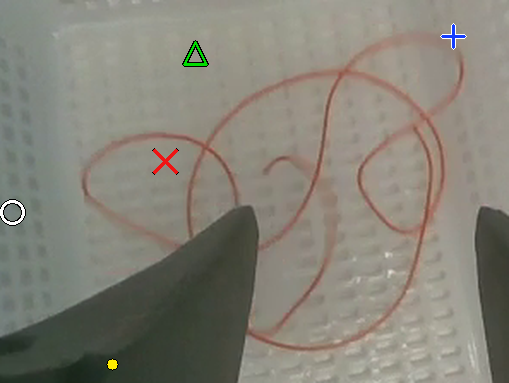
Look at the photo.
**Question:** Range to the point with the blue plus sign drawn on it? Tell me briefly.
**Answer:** It's roughly 34.2 cm from the lens.

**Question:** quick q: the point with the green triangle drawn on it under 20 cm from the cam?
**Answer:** No

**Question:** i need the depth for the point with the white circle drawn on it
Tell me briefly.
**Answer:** Around 31.5 cm.

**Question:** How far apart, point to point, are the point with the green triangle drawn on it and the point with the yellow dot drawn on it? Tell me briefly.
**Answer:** Best guess: 32.6 cm.

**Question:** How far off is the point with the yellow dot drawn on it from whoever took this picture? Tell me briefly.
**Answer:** The camera is 7.6 cm from the point with the yellow dot drawn on it.

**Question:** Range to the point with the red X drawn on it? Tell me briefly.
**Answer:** Its depth is about 37.7 cm.

